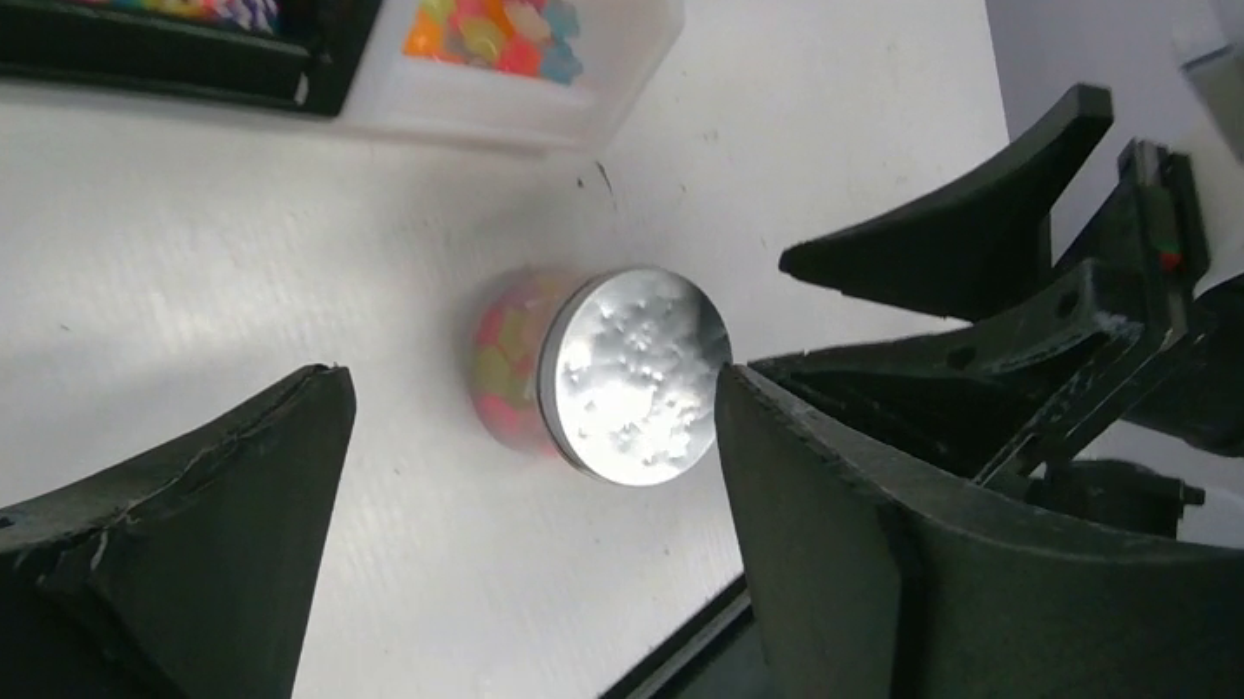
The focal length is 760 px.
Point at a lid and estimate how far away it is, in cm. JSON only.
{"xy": [636, 352], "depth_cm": 28.8}
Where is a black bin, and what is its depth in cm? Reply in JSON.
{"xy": [21, 33], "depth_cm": 19.6}
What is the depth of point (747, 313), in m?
0.438
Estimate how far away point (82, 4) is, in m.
0.201
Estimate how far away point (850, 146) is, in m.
0.514
